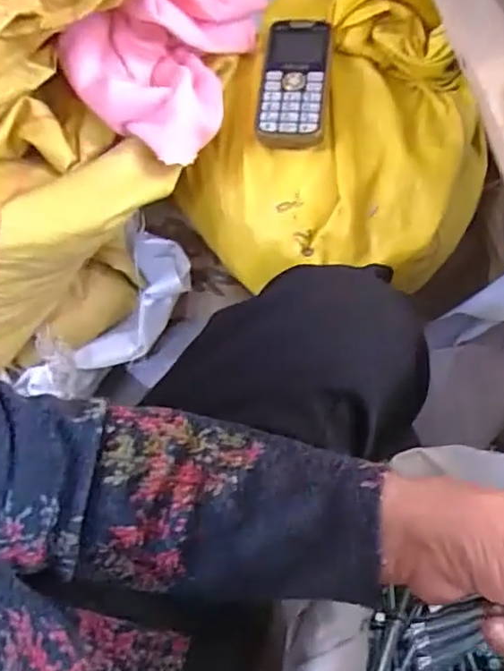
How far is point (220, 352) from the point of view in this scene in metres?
0.38

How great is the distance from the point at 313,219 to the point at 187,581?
0.951ft

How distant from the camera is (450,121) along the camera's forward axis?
20.44 inches

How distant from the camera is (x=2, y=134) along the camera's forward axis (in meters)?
0.50

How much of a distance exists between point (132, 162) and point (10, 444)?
10.55 inches

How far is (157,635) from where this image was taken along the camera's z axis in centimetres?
36.7

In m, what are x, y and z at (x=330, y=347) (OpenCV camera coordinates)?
(0.051, 0.008, 0.374)

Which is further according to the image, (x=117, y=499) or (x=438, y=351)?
(x=438, y=351)

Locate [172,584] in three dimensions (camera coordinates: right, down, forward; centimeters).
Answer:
(-4.3, 14.0, 34.2)

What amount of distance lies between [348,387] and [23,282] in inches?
11.39

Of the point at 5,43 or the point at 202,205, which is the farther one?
the point at 202,205

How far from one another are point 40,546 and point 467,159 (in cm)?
43.7

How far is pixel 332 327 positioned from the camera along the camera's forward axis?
37.8 centimetres

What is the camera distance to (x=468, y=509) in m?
0.26

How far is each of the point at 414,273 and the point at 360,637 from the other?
0.28 meters

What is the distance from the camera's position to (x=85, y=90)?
1.628 ft

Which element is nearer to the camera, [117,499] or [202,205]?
[117,499]

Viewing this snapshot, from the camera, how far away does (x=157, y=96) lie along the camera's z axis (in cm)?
47.7

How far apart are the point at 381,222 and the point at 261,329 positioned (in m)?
0.17

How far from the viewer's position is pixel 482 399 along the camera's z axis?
0.63 m

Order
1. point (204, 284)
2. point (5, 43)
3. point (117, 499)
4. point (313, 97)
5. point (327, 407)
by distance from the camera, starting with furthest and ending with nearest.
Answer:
point (204, 284), point (313, 97), point (5, 43), point (327, 407), point (117, 499)

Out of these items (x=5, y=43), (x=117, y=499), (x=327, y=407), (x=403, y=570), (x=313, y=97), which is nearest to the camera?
(x=403, y=570)

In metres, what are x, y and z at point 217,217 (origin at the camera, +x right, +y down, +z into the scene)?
(-0.028, -0.104, 0.540)
